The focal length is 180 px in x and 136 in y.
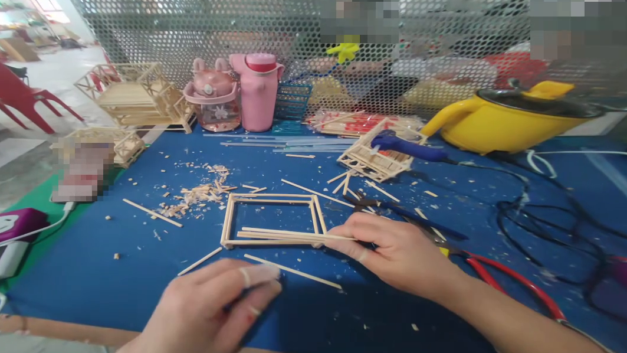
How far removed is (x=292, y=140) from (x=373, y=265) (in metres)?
0.35

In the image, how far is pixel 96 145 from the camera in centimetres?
30.1

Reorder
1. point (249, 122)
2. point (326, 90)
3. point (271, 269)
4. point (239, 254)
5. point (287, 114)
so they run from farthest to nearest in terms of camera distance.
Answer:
point (326, 90)
point (287, 114)
point (249, 122)
point (239, 254)
point (271, 269)

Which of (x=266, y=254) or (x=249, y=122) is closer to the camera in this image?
(x=266, y=254)

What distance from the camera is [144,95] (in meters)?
0.33

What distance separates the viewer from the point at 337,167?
419 millimetres

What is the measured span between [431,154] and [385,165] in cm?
6.4

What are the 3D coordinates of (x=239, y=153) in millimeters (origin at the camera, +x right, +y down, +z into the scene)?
(-160, -68, 380)

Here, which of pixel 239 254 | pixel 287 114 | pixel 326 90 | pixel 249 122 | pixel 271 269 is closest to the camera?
pixel 271 269

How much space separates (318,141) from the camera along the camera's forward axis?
47.9 centimetres

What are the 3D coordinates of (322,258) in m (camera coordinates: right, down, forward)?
(0.008, 0.143, 0.263)

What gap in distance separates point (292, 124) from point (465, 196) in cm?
38.8

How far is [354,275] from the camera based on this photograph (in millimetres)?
260

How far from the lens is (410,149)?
37.7 cm

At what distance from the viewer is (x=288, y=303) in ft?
0.70

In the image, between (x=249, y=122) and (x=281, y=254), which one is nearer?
(x=281, y=254)

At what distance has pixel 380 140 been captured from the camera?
1.277 ft

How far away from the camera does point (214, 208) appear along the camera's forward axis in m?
0.27

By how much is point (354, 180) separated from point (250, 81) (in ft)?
1.07

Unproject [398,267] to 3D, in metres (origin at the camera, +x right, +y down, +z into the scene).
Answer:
(0.072, 0.110, 0.205)

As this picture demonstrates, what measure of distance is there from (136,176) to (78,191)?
0.299ft

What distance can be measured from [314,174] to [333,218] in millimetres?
118

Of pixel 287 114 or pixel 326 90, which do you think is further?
pixel 326 90
